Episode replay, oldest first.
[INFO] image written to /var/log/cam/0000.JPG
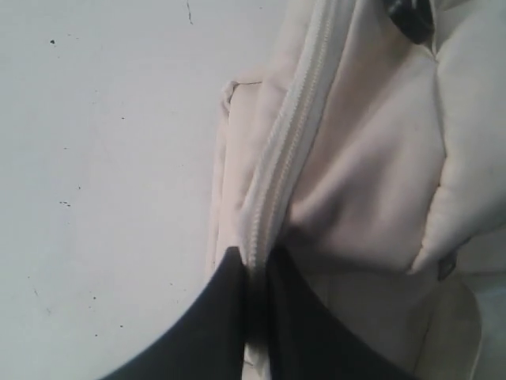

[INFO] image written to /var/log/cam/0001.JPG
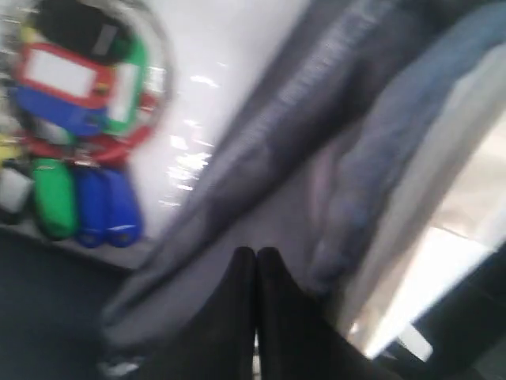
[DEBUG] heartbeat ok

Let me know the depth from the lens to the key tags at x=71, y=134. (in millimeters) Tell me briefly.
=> Roughly 201 millimetres.
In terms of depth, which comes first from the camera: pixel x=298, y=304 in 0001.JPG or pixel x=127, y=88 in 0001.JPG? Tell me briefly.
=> Pixel x=298, y=304 in 0001.JPG sits closer.
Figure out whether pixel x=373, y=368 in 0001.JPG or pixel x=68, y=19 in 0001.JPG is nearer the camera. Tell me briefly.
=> Pixel x=373, y=368 in 0001.JPG.
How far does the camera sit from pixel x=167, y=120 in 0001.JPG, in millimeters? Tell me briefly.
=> That's 206 millimetres.
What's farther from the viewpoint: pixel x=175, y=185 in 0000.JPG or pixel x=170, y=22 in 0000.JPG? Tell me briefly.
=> Pixel x=170, y=22 in 0000.JPG is the farther one.
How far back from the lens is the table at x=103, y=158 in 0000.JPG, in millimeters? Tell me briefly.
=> 335 millimetres, roughly.
